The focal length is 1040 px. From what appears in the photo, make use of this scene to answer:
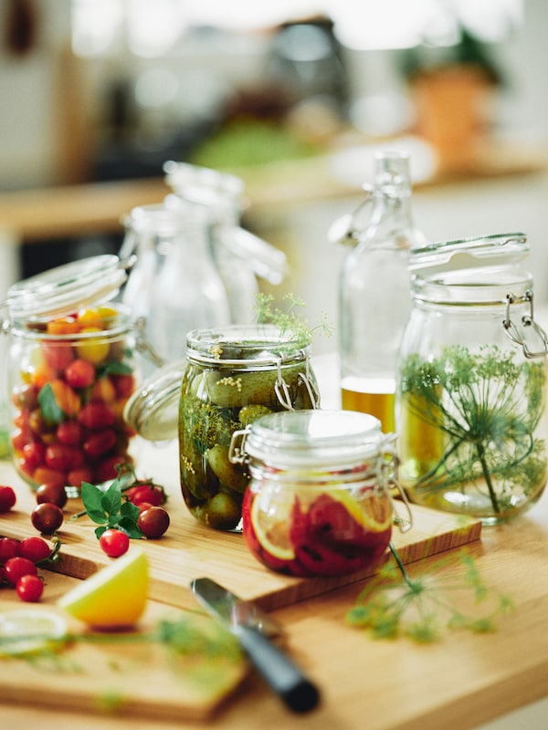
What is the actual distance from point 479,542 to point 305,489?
0.27 m

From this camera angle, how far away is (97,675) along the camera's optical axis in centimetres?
75

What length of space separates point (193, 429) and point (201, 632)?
291mm

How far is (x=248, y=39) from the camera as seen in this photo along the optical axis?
14.2 feet

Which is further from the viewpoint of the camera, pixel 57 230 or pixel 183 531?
pixel 57 230

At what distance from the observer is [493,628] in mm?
822

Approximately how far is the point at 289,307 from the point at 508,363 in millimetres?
224

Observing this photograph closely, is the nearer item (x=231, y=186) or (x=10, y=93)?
(x=231, y=186)

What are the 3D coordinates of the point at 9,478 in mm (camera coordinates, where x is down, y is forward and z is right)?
(141, 1284, -328)

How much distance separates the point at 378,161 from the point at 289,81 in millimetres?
3255

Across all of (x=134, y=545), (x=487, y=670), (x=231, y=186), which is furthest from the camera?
(x=231, y=186)

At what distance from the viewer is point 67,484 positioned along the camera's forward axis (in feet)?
3.82

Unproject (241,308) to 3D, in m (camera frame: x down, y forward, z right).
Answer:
(-0.09, 1.59, -0.05)

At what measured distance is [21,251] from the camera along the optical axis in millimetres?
3418

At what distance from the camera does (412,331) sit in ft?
3.59

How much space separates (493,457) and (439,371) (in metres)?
0.10

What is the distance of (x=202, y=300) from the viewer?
1.45 m

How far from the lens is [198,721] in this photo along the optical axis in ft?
2.27

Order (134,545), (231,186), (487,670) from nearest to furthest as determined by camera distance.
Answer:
1. (487,670)
2. (134,545)
3. (231,186)

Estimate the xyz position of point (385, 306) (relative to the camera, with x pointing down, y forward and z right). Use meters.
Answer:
(-0.07, 1.22, 0.13)

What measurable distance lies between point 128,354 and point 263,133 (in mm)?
2799

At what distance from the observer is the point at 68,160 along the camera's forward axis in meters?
3.89

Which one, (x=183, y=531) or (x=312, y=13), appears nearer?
(x=183, y=531)
